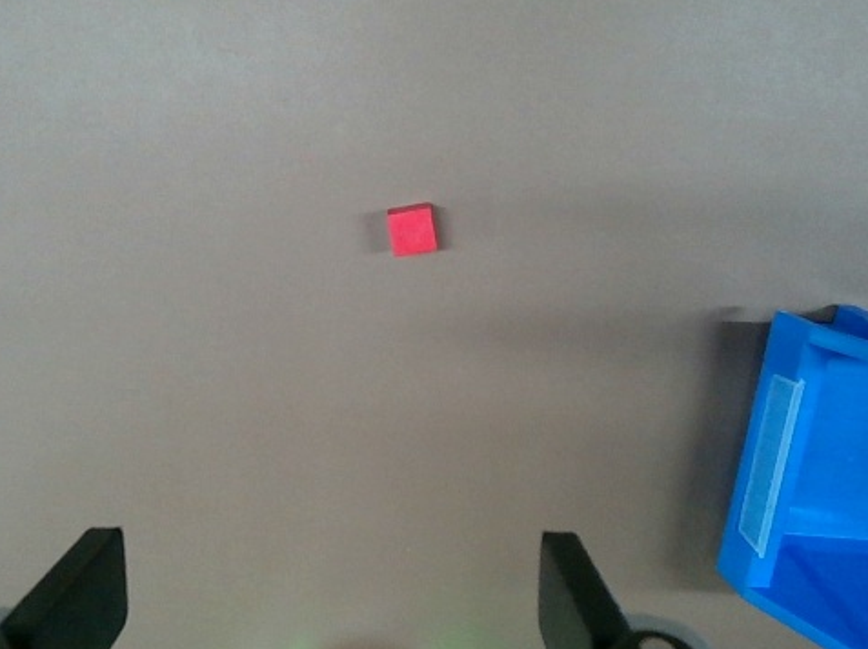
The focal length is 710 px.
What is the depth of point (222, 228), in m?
0.602
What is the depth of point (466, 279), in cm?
60.1
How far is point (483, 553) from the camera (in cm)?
67.0
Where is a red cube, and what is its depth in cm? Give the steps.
Position in the image: (410, 231)
Edge pixels: (389, 233), (439, 226)
Size in pixels = √((439 - 389)² + (233 - 226)²) = 50 px
Physical size ≈ 4.2 cm
Depth = focal length × physical size / size in pixels = 710 × 4.2 / 50 = 59.6 cm
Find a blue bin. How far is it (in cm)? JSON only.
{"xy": [837, 504], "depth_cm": 63.4}
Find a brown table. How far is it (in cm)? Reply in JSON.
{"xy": [66, 140], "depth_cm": 59.0}
